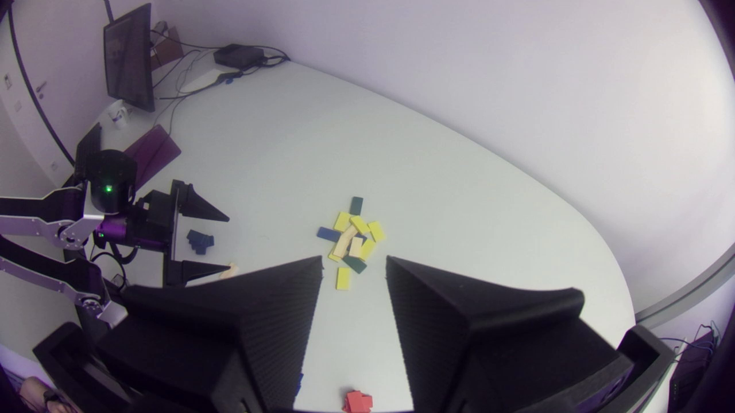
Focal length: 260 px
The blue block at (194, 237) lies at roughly 443 mm from the camera.
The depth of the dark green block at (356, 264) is 462 mm.
